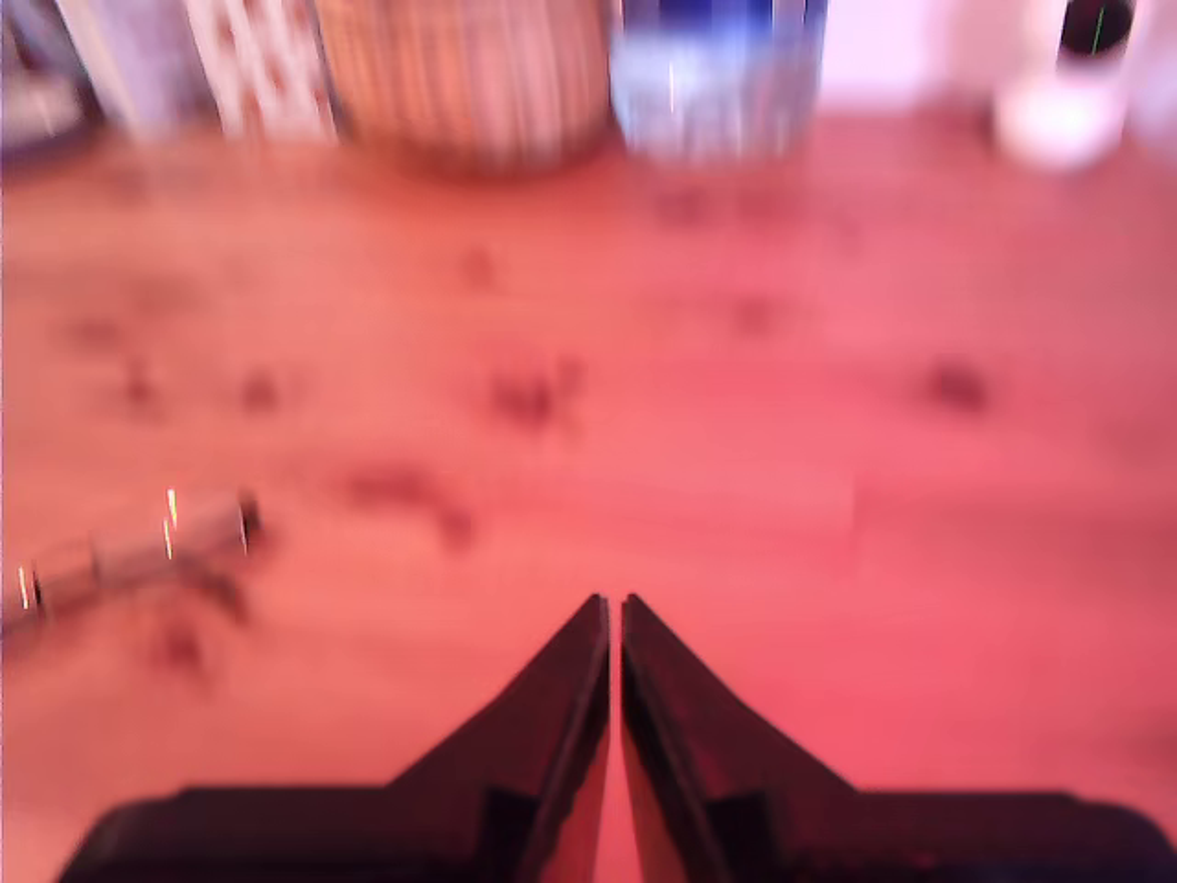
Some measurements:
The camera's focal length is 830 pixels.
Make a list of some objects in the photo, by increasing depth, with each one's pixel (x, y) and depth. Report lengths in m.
1. white object: [1063, 113], 0.545 m
2. woven wicker basket: [499, 83], 0.555 m
3. blue and white container: [694, 80], 0.559 m
4. white object: [262, 59], 0.652 m
5. white object: [140, 59], 0.678 m

